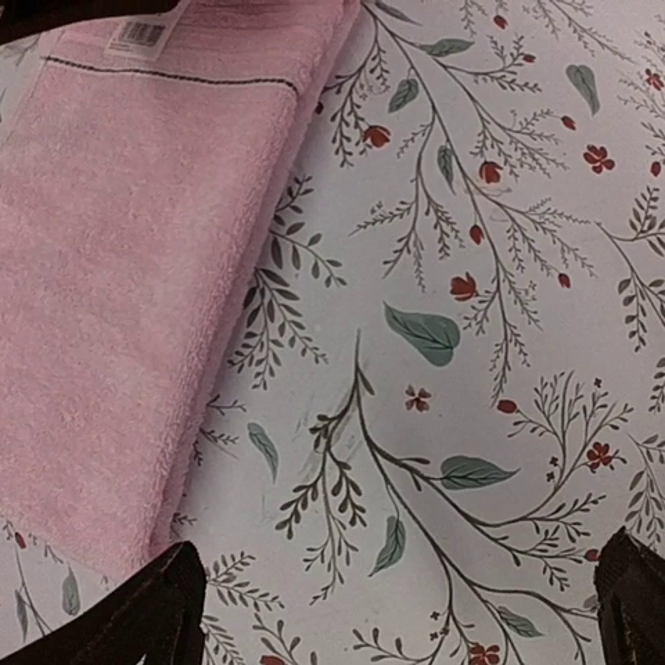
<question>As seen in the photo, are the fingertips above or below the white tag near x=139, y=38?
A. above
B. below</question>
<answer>B. below</answer>
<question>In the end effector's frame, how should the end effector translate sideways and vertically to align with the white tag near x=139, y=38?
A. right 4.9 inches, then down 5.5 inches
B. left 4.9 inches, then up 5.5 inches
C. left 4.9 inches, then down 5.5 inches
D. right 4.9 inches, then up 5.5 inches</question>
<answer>B. left 4.9 inches, then up 5.5 inches</answer>
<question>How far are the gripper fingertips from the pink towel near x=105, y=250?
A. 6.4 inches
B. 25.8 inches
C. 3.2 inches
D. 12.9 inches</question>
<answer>A. 6.4 inches</answer>
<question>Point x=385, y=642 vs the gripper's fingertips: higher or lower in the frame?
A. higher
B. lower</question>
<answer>B. lower</answer>
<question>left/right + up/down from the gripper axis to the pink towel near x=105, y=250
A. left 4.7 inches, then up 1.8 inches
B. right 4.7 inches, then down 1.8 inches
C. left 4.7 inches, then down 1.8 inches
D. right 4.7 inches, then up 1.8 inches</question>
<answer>A. left 4.7 inches, then up 1.8 inches</answer>
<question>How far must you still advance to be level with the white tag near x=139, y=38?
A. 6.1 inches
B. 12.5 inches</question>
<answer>A. 6.1 inches</answer>
